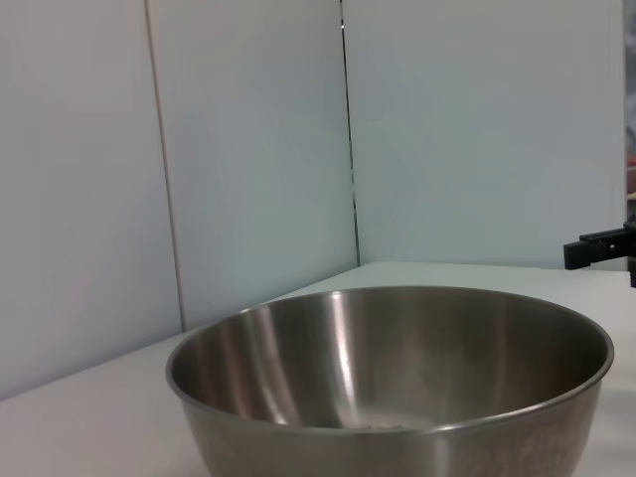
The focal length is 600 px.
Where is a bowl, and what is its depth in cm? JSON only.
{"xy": [392, 382], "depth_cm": 38.5}
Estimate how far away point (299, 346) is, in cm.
38.5
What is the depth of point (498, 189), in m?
0.863
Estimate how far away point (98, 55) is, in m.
0.586
